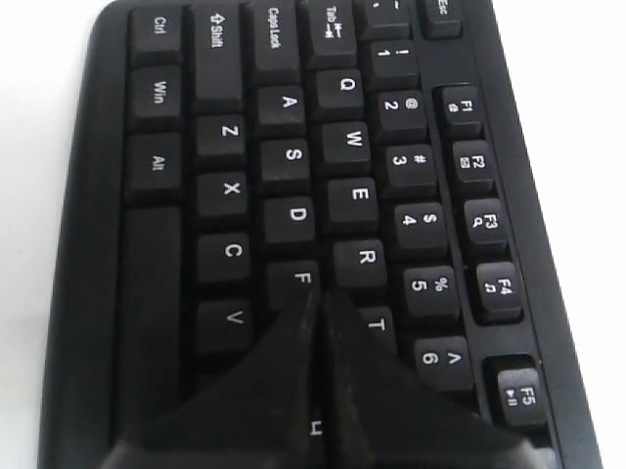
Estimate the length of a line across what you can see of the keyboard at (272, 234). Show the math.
True span ~ 14.4 cm
Edge pixels: (62, 234), (545, 234)
Apparent span = 545 - 62 = 483 px
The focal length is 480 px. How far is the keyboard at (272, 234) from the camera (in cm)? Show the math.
Distance from the camera = focal length * true span / apparent span = 480 * 14.4 / 483 = 14.3 cm
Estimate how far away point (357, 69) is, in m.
0.157
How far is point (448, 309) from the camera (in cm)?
13.3
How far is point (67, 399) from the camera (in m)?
0.128
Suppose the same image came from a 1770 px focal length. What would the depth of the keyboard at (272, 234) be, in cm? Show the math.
Distance from the camera = focal length * true span / apparent span = 1770 * 14.4 / 483 = 52.8 cm
